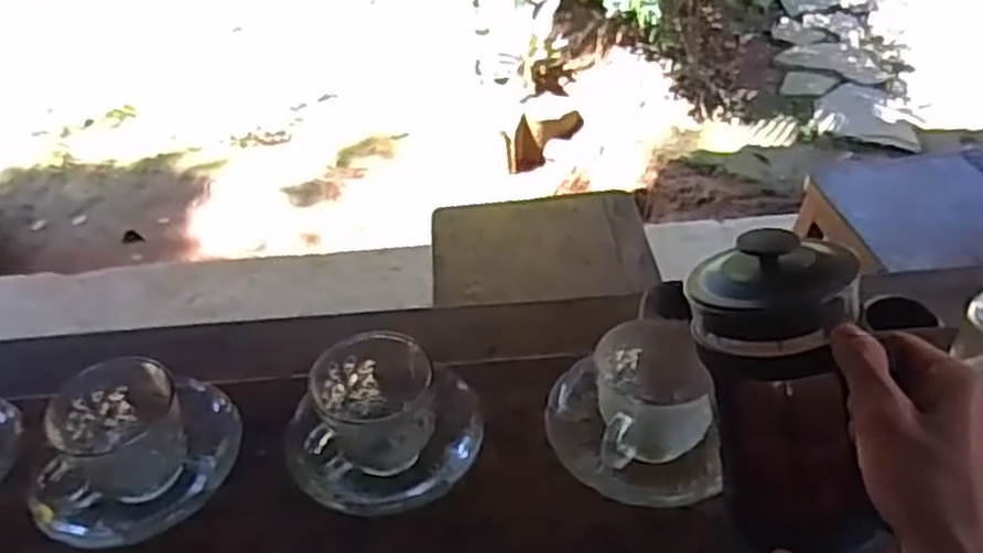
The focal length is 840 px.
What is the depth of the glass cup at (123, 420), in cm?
57.6
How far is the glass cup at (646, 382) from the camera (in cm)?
57.4
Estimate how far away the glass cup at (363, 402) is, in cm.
58.6
